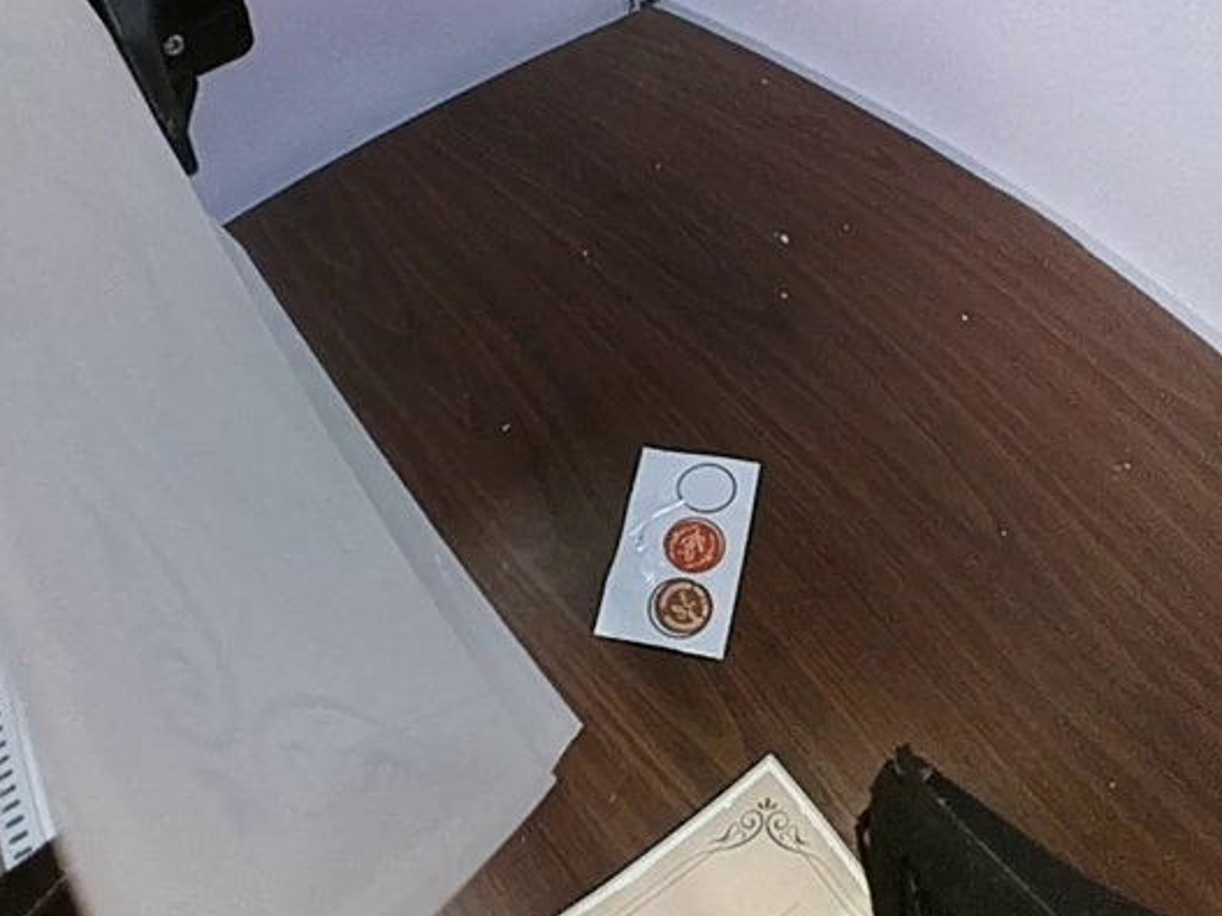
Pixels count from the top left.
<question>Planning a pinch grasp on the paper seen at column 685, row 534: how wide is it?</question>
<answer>approx. 2.6 inches</answer>
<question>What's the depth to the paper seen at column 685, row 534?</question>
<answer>approx. 16.1 inches</answer>
